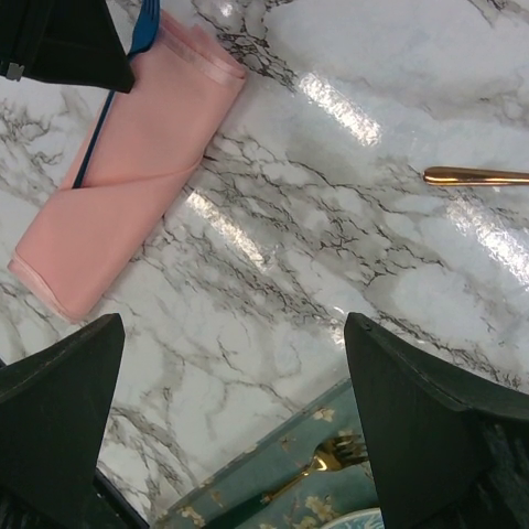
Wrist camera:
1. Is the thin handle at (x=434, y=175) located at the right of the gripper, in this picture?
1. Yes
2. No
1
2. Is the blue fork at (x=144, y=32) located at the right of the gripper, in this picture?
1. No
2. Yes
1
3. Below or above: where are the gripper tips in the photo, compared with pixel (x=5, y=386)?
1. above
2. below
1
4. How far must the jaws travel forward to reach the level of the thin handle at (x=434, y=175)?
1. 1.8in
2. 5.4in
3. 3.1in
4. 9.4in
2
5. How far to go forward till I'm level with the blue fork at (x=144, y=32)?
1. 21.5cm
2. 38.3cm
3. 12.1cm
1
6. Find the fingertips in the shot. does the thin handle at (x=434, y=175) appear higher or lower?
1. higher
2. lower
1
